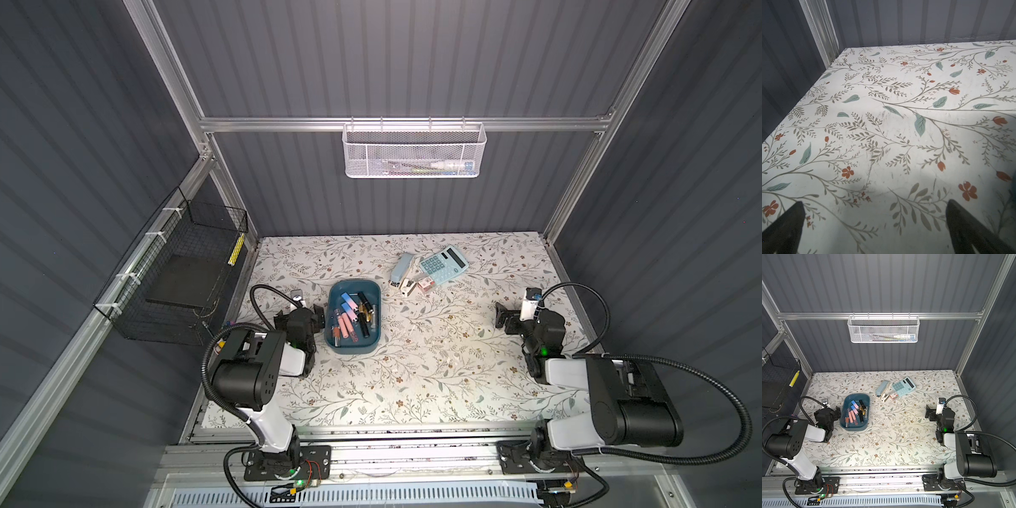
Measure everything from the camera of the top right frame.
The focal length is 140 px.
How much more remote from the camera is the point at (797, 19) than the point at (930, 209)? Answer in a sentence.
The depth of the point at (797, 19) minus the depth of the point at (930, 209) comes out to 0.18 meters.

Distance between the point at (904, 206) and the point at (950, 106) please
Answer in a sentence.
A straight line from the point at (904, 206) to the point at (950, 106) would be 0.15 meters long.

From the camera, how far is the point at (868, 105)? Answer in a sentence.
The camera depth at the point at (868, 105) is 0.24 meters.

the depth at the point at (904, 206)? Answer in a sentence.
The camera depth at the point at (904, 206) is 0.14 meters.

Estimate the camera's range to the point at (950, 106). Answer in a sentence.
From the lens, the point at (950, 106) is about 0.22 meters away.

